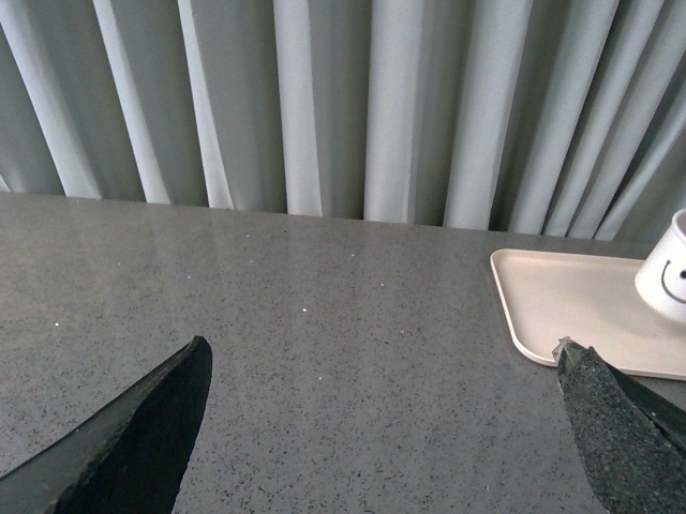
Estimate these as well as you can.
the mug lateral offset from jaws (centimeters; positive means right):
29
